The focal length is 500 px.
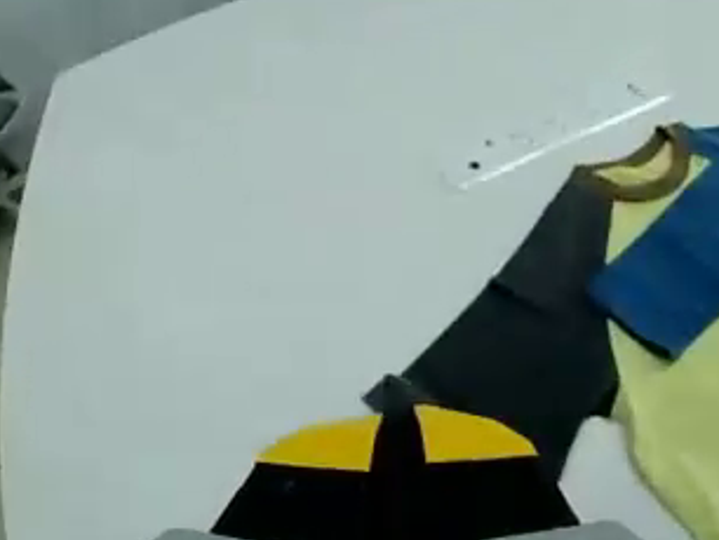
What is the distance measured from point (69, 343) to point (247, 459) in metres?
0.201

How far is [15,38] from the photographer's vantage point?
1768mm

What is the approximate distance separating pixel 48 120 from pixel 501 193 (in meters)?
0.660

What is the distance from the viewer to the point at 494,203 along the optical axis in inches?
15.93

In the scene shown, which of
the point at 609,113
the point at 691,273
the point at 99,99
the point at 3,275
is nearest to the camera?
the point at 691,273

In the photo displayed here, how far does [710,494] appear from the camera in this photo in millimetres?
231

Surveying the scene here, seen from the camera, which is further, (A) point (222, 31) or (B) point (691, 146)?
(A) point (222, 31)

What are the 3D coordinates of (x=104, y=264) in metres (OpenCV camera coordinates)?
(-0.243, 0.002, 0.433)

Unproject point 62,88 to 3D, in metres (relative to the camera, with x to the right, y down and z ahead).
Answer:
(-0.510, -0.287, 0.695)

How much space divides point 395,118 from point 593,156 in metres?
0.203

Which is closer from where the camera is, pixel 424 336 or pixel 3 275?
pixel 424 336

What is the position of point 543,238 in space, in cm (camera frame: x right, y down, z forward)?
(14.4, -2.2, 37.1)

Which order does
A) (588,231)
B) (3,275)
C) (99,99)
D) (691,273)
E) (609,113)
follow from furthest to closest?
1. (3,275)
2. (99,99)
3. (609,113)
4. (588,231)
5. (691,273)

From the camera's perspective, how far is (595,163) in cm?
41.2

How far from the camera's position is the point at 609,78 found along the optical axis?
484 mm

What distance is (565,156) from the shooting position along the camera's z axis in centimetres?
42.4

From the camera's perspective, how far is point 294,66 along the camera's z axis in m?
0.590

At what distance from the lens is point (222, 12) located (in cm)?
75.7

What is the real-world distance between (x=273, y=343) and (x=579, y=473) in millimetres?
226

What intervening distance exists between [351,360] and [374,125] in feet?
0.847

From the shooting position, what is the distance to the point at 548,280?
0.346 metres

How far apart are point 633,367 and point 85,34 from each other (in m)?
2.545
